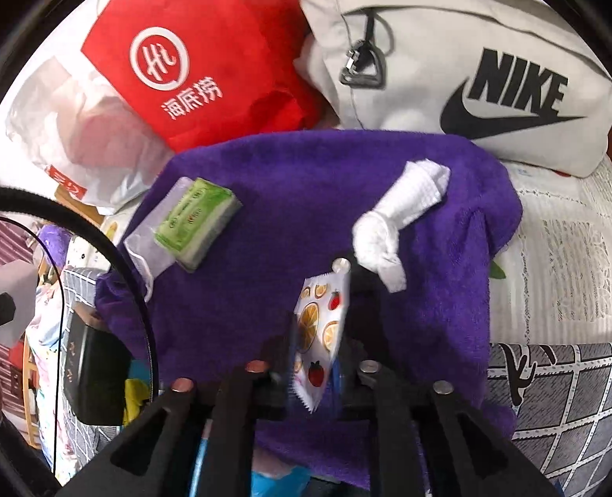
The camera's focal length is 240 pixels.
(1) Checking: how far is the spot at pixel (118, 154) from the fruit-print sachet at (317, 329) in centimetres? A rough figure will do. Tell me briefly.
Solution: About 37 cm, straight-line.
(2) What's the range from the camera to the spot at pixel (348, 160) in centimetres? A rough figure will do. Answer in a sentence.
Solution: That's 18 cm.
(3) Distance of the fruit-print sachet at (317, 329) from camera < 4 cm? True or false?
Solution: false
(4) Judge whether the knotted white cloth at (398, 211) lies more than 8 cm away from the camera. True or false?
Solution: true
(5) how far away is the green tissue pack at (196, 223) from the camera in this shot
Use centimetres. A rough figure will do. Answer in a sentence.
Solution: I'd say 19 cm.
